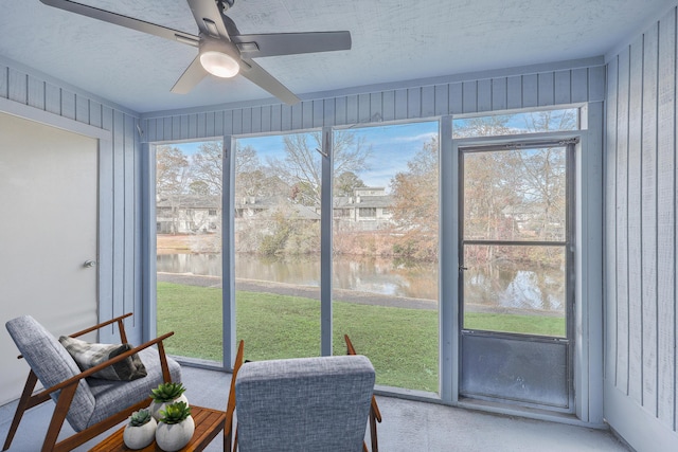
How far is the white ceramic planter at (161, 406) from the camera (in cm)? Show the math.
Edges: (150, 413), (185, 395)
True span ≈ 19.9 cm
Span in the image = √((185 − 150)² + (413 − 395)²) = 39 px
Focal length ≈ 310 px
Depth = focal length × true span / span in the image = 310 × 19.9 / 39 = 158.2 cm
